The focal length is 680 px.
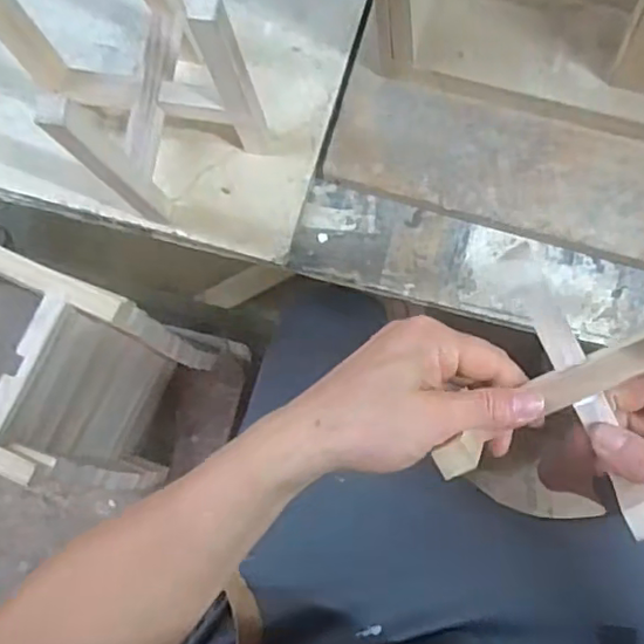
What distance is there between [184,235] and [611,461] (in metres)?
0.386

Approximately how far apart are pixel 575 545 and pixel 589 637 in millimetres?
72

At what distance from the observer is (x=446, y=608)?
495 millimetres

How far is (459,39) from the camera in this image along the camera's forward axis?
0.555 meters

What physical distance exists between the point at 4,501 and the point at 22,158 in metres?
0.413

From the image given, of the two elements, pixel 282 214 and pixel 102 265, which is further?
pixel 102 265

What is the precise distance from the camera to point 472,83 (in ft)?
1.810

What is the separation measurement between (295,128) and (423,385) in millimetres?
312

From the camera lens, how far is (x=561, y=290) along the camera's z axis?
21.11 inches

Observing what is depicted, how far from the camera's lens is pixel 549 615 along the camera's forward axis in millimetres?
486

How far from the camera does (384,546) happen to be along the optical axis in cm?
51.5

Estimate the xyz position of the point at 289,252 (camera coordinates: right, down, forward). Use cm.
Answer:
(-2.3, -5.5, 57.9)

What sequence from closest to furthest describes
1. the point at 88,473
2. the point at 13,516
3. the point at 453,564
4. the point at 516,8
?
the point at 453,564
the point at 516,8
the point at 88,473
the point at 13,516

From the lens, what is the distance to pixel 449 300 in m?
0.551

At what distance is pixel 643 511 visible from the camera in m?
0.315

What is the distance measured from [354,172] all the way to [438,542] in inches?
11.99

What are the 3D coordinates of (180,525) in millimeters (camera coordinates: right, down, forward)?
(-70, 104, 347)

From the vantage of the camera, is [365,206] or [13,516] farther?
[13,516]

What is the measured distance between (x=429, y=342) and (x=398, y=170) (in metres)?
0.245

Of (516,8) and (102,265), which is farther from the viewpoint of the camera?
(102,265)

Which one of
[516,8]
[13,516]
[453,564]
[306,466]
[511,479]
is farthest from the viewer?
[511,479]

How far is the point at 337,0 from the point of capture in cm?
61.2

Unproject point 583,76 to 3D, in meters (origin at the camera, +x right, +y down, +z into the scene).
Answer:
(0.204, -0.188, 0.528)
